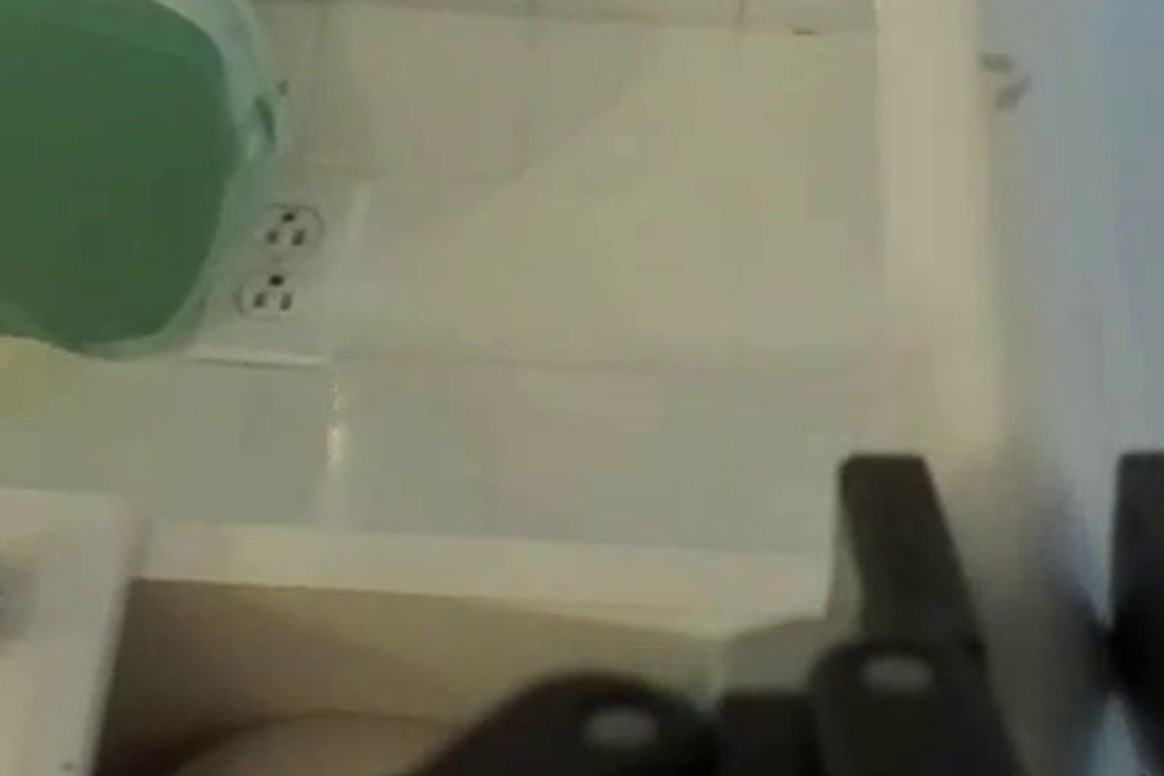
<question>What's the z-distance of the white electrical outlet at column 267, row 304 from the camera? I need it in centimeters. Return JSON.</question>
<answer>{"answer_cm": 94.3}</answer>
